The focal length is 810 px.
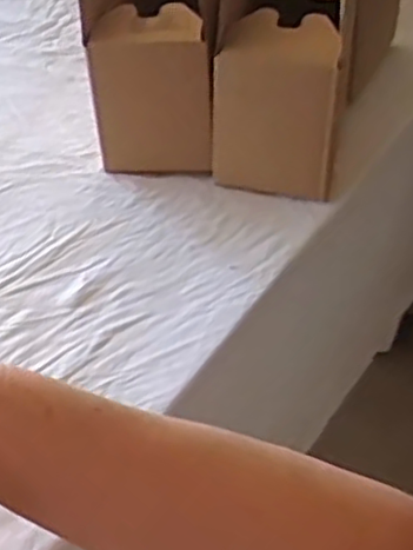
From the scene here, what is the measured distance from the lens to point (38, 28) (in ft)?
3.41

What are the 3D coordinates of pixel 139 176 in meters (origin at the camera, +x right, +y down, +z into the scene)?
(-0.065, -0.096, 0.787)

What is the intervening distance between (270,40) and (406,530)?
0.46 m

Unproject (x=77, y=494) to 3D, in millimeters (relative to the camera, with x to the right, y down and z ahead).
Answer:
(-47, 80, 293)

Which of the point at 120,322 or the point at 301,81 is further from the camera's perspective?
the point at 301,81

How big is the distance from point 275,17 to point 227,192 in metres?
0.16

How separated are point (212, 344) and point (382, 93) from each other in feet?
1.72

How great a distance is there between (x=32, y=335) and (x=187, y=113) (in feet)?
0.87

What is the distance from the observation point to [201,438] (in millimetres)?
322

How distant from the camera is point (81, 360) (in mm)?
598

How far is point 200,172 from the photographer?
78.5cm

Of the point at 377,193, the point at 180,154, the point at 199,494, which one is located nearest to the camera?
the point at 199,494

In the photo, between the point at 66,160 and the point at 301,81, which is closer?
the point at 301,81

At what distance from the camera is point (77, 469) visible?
28.7 centimetres

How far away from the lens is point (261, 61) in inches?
27.60

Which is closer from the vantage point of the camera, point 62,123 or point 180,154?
point 180,154

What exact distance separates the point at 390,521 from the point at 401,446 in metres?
1.18

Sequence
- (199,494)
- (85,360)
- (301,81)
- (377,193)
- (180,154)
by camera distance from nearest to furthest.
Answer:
(199,494)
(85,360)
(301,81)
(180,154)
(377,193)

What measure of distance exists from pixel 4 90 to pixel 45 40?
135 mm

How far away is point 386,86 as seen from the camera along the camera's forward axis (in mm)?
1012

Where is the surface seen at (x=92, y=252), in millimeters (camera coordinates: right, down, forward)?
(-98, -19, 695)

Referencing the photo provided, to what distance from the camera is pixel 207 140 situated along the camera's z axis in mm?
766

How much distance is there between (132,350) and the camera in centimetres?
60.6
